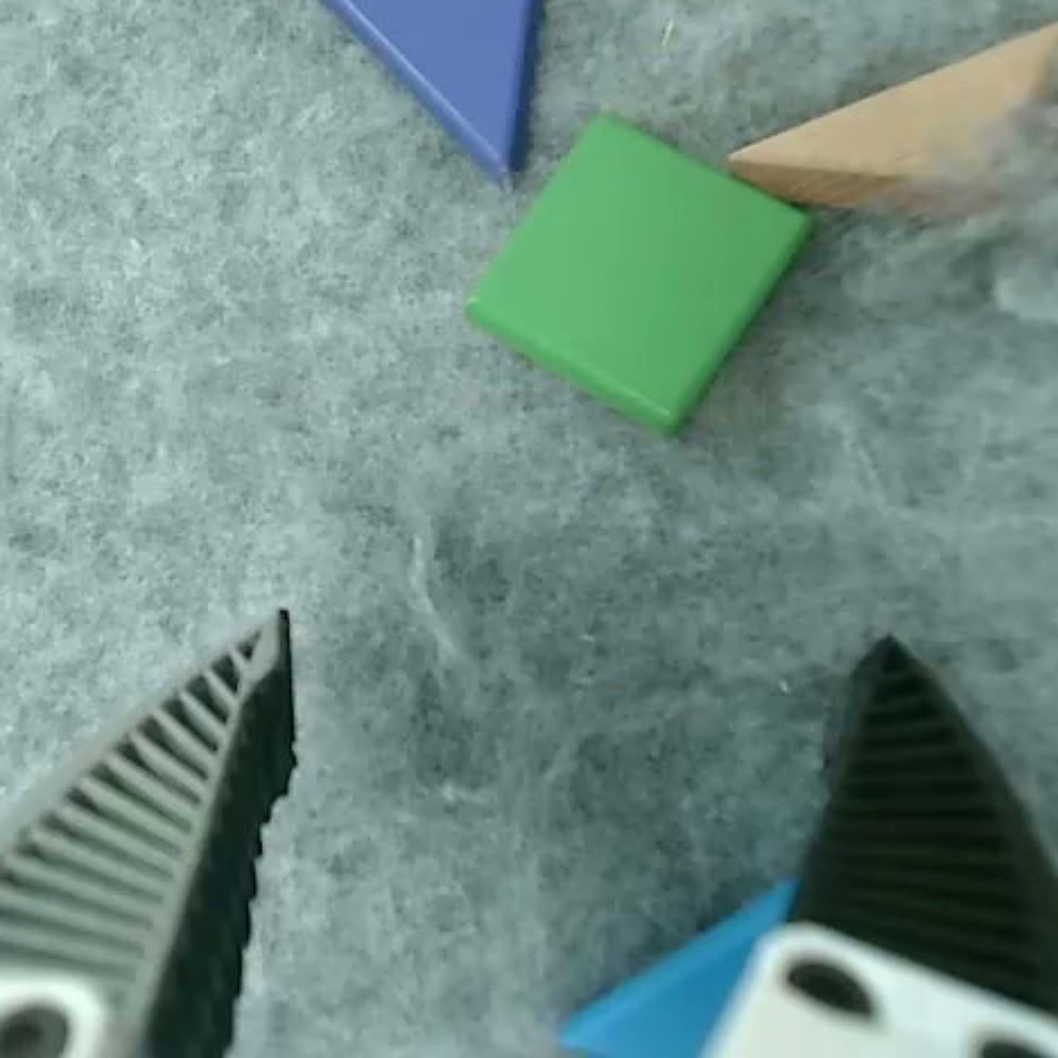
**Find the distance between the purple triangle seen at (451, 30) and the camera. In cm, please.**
15.7

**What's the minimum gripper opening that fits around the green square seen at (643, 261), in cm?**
3.5

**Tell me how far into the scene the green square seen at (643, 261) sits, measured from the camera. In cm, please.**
14.3

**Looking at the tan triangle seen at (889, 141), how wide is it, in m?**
0.013

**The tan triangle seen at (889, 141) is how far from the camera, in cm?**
13.9

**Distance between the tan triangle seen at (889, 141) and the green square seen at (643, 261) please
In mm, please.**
36

